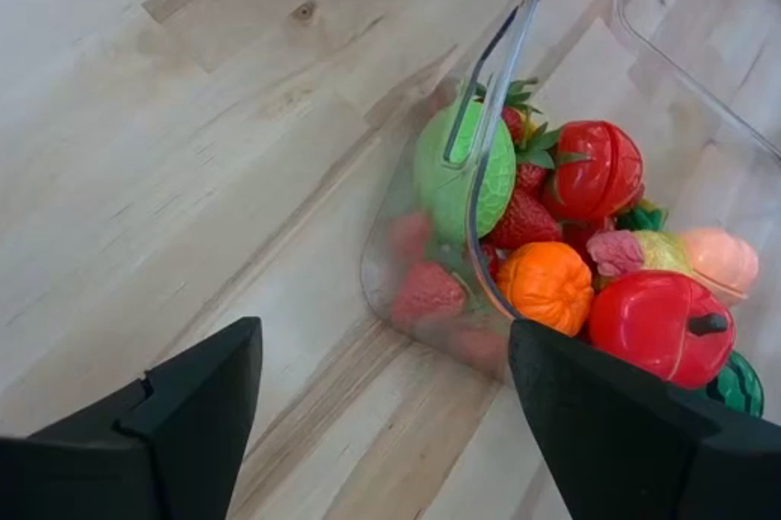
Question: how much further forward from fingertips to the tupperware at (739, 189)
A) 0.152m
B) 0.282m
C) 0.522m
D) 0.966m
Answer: B

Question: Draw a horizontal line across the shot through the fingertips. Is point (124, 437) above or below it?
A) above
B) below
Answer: B

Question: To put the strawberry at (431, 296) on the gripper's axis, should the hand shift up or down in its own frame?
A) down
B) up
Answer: A

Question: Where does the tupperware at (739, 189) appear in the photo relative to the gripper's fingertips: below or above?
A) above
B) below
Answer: A

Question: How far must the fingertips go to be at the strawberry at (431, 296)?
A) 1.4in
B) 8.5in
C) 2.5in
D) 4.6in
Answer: D

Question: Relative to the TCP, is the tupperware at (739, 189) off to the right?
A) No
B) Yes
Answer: B

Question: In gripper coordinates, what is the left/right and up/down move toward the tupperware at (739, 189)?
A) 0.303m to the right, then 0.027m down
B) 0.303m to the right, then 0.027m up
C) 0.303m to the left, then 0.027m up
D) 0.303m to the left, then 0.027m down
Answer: A

